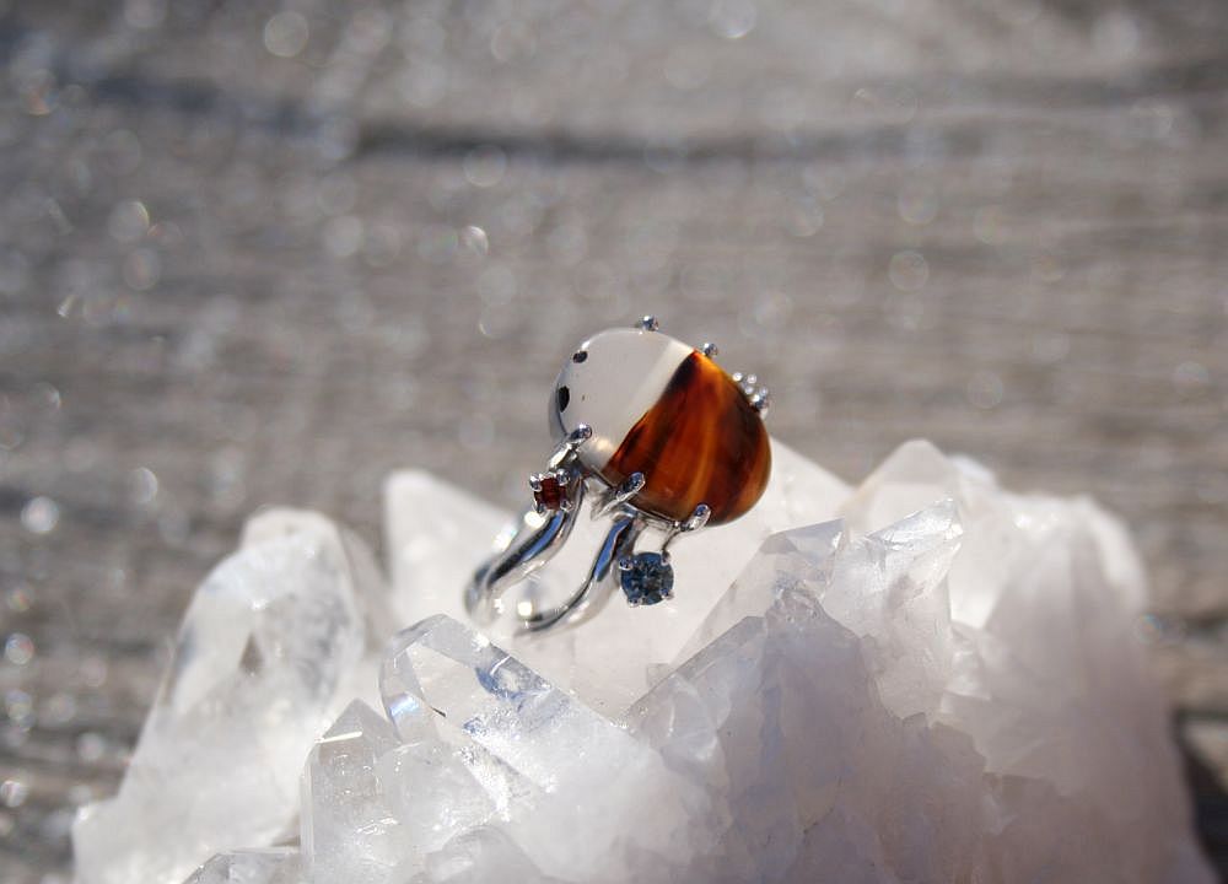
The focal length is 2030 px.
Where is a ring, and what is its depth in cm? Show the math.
Location: (631, 470)
Endpoints: (489, 623), (715, 348)
Span in pixels = √((715 - 489)² + (623 - 348)²) = 356 px
Physical span ≈ 2.8 cm
Distance from the camera = focal length × physical span / span in pixels = 2030 × 2.8 / 356 = 16.0 cm
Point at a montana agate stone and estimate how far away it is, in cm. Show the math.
Location: (663, 424)
Endpoints: (570, 360), (761, 495)
Span in pixels = √((761 - 570)² + (495 - 360)²) = 234 px
Physical span ≈ 1.9 cm
Distance from the camera = focal length × physical span / span in pixels = 2030 × 1.9 / 234 = 16.5 cm
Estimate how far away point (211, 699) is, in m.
0.166
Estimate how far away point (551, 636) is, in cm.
16.6
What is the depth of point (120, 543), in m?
0.210
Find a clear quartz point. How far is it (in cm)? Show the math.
Location: (490, 701)
Endpoints: (389, 652), (623, 753)
Span in pixels = √((623 - 389)² + (753 - 652)²) = 255 px
Physical span ≈ 1.8 cm
Distance from the camera = focal length × physical span / span in pixels = 2030 × 1.8 / 255 = 14.3 cm
